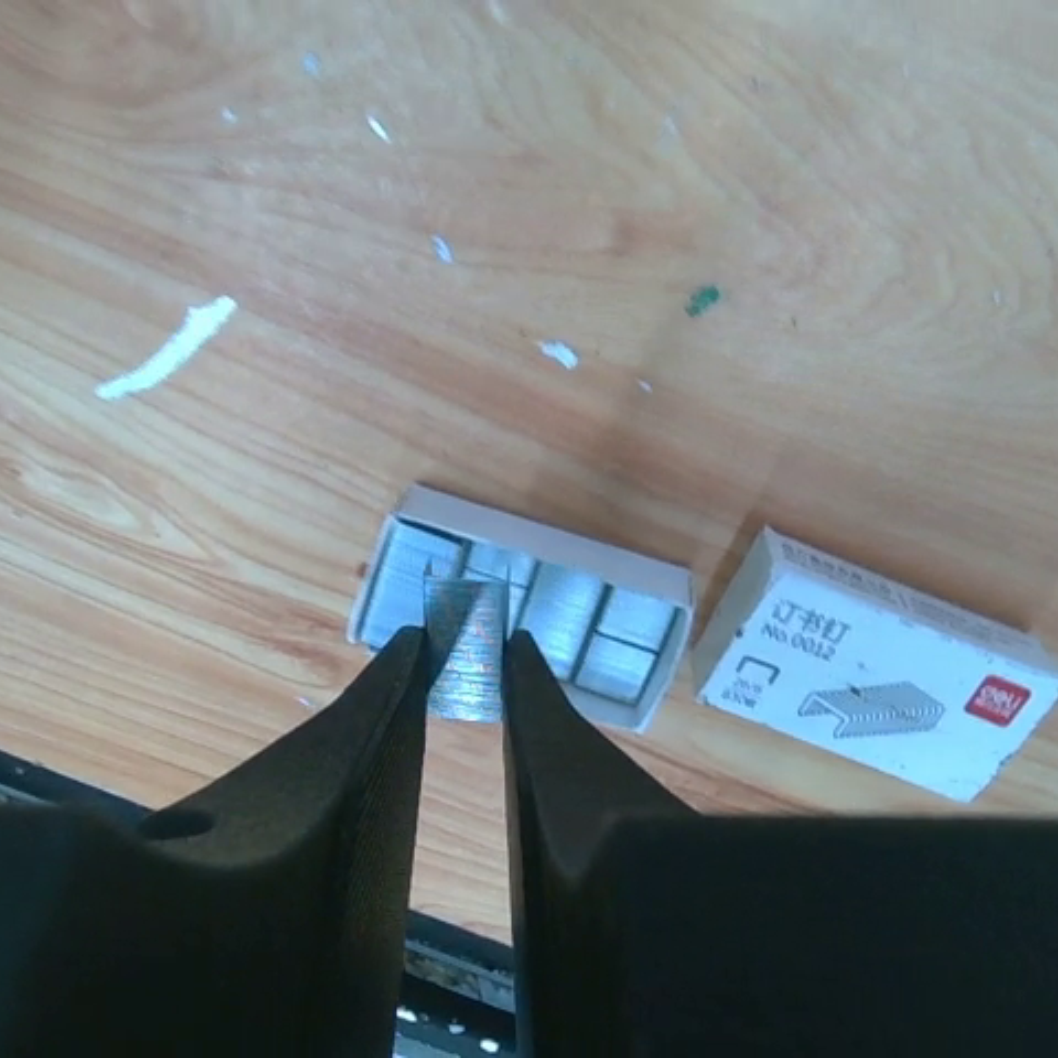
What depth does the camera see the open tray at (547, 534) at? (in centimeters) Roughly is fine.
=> 17 cm
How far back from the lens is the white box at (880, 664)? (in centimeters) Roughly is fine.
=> 16 cm
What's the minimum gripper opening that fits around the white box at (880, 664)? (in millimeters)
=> 33 mm
